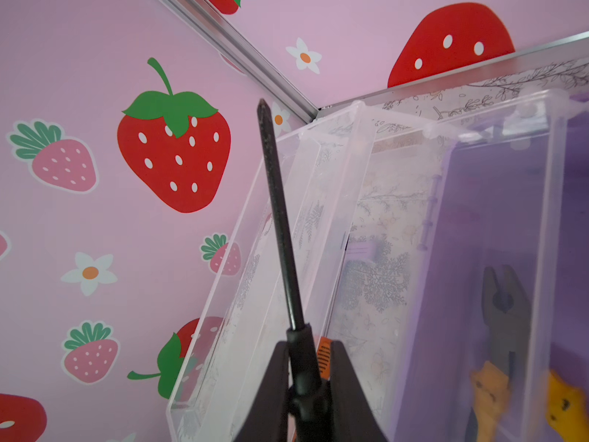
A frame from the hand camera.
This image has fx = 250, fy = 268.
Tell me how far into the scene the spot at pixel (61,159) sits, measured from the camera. About 363 millimetres
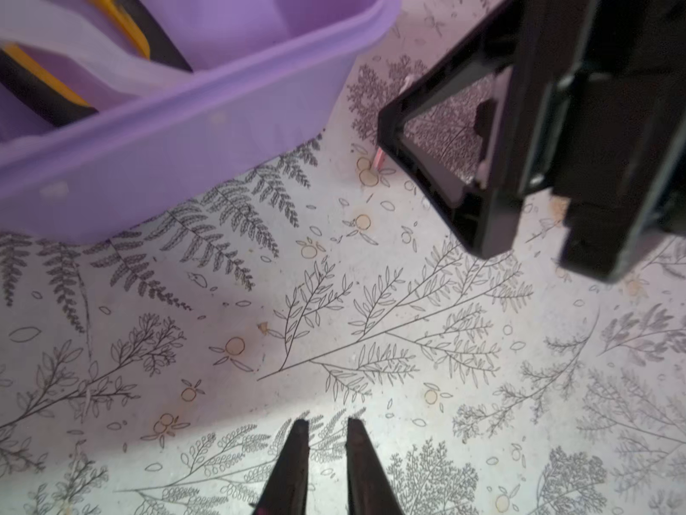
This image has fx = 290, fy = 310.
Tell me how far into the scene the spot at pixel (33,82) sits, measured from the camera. About 101 millimetres
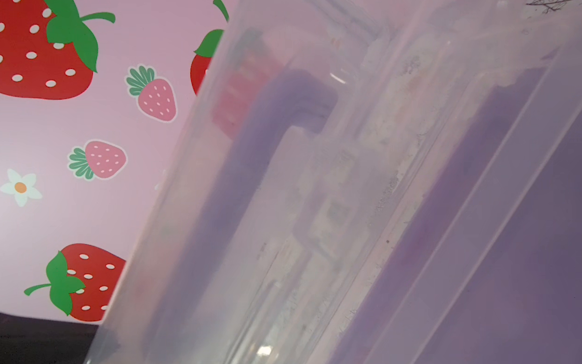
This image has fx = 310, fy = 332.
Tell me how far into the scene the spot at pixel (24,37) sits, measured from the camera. About 504 millimetres
